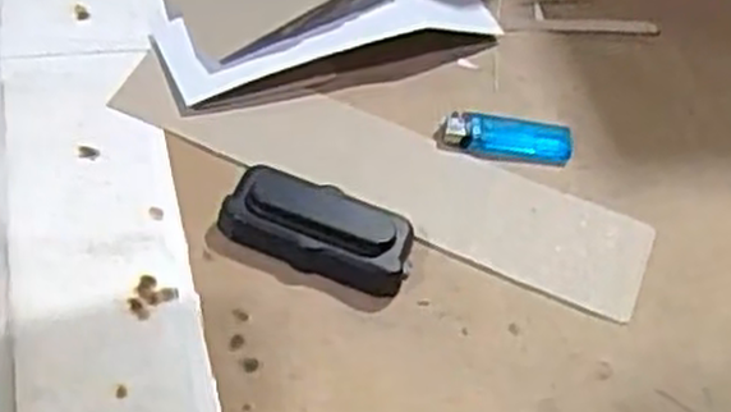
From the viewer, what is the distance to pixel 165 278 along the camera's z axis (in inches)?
20.23

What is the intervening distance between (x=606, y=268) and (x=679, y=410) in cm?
9.0

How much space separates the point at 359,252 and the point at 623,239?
0.17 m

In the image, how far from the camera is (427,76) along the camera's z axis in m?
0.66

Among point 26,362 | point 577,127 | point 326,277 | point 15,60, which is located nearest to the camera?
point 26,362

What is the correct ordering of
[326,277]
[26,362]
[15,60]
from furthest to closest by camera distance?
[15,60] → [326,277] → [26,362]

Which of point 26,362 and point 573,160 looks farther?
point 573,160

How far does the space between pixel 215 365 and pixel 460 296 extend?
15.0cm

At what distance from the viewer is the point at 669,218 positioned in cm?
62.3

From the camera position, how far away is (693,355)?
562 mm

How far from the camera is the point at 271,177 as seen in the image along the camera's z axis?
558mm

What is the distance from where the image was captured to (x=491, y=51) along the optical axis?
2.235 ft

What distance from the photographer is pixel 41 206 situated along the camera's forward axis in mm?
532

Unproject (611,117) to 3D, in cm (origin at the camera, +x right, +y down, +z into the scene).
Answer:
(16.1, -5.9, 67.7)

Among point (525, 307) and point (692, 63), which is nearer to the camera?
point (525, 307)

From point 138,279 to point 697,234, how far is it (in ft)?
1.11

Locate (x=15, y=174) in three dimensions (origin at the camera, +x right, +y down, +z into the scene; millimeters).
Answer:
(-208, -19, 546)

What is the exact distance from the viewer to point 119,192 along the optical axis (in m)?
0.55

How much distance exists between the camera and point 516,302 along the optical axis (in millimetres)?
563

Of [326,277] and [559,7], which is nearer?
[326,277]

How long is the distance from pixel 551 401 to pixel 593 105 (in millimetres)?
237

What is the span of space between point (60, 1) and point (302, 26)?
16.7 centimetres

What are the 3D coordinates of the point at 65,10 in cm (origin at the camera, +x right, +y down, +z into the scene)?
(-20.4, -13.4, 63.4)
